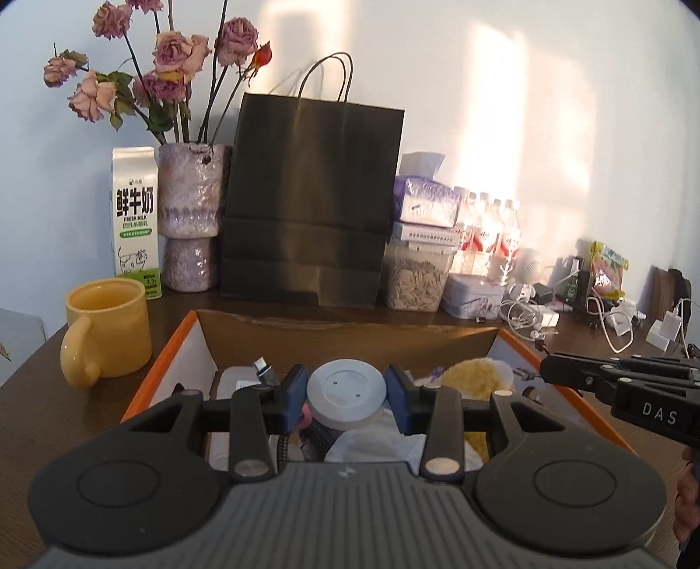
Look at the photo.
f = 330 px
The real width of the black paper bag is roughly 26.0 centimetres.
The distance from the round grey lid at (347, 394) to the white cloth at (376, 442) is 8.4 centimetres.
